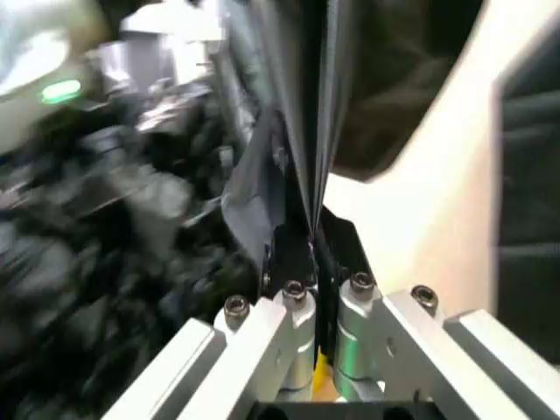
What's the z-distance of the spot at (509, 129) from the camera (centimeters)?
30.2
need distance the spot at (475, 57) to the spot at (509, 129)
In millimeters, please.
123
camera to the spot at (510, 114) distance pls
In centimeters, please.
30.0
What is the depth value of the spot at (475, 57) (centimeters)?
38.2
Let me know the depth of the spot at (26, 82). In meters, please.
0.215
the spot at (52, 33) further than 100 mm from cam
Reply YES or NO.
YES
